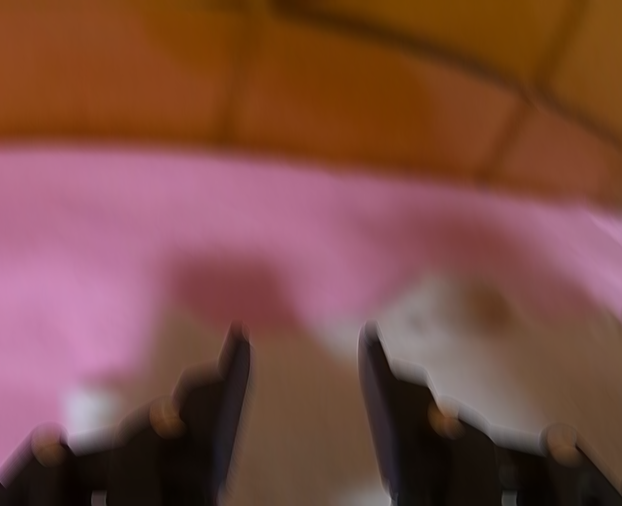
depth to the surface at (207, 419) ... 82 millimetres
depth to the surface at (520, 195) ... 570 millimetres
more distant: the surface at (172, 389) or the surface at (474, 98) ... the surface at (474, 98)
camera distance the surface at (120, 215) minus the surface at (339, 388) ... 50 millimetres
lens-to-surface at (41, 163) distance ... 280 millimetres
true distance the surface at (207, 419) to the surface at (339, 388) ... 146 millimetres
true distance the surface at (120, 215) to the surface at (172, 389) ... 142 millimetres
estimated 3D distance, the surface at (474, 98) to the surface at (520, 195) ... 208 millimetres
